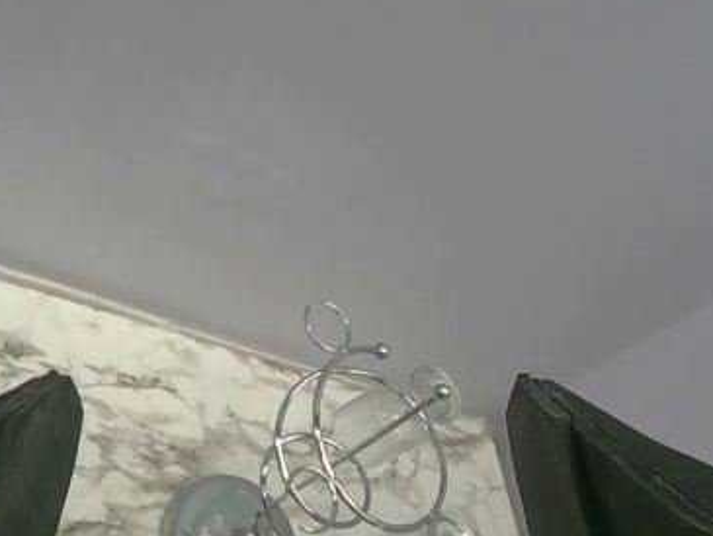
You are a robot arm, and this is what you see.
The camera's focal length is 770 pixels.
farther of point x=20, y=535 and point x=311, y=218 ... point x=311, y=218
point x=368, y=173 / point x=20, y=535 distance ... 63.8 centimeters
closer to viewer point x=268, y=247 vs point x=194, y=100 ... point x=194, y=100
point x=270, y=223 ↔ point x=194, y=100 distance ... 16.8 centimeters
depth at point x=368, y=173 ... 73.9 centimeters
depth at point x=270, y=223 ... 77.2 centimeters
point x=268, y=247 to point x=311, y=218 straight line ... 6.0 centimeters
